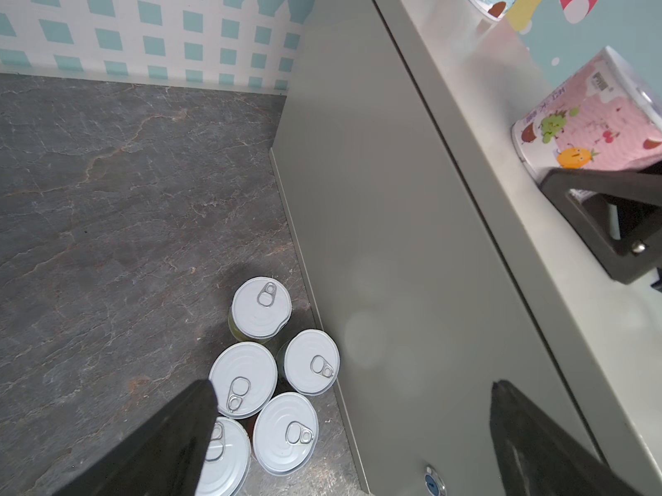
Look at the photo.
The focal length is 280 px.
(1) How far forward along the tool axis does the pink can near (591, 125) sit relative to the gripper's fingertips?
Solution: 11.3 cm
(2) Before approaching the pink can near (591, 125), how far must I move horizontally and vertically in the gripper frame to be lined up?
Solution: right by 14.6 cm and up by 7.0 cm
